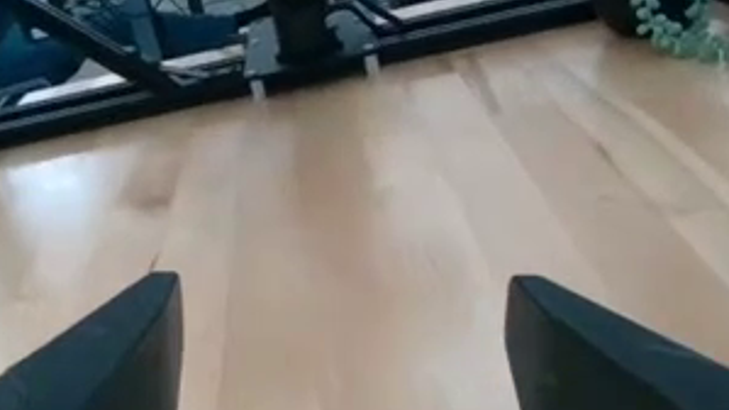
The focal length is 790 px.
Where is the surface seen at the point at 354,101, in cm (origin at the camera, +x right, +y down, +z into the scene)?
(-1.0, -8.9, 68.0)

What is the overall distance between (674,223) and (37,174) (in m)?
0.51

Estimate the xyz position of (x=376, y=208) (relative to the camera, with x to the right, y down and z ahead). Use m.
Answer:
(0.006, 0.002, 0.500)

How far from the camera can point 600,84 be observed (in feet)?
2.01

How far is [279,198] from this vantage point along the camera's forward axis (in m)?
0.54

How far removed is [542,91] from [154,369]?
57.6 cm

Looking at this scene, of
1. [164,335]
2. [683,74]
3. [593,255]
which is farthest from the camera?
[683,74]

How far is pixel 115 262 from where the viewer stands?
1.629ft

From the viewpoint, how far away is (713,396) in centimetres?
7.3

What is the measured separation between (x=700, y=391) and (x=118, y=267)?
0.46 metres

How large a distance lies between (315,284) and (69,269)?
0.18m

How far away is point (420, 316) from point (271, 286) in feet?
0.30

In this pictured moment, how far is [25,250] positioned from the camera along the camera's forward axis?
53.5 centimetres

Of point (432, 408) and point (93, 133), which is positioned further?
point (93, 133)

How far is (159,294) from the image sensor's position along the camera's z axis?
0.09m

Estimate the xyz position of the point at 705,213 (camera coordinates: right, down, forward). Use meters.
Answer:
(0.176, 0.004, 0.430)

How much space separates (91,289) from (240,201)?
0.12m

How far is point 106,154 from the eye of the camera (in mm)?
679

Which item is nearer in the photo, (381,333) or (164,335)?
(164,335)

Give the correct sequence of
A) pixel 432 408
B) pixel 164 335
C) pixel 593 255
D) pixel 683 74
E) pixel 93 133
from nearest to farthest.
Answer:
pixel 164 335, pixel 432 408, pixel 593 255, pixel 683 74, pixel 93 133

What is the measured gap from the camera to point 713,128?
51.6cm

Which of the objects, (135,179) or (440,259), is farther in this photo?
(135,179)

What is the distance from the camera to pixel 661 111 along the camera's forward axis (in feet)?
1.81
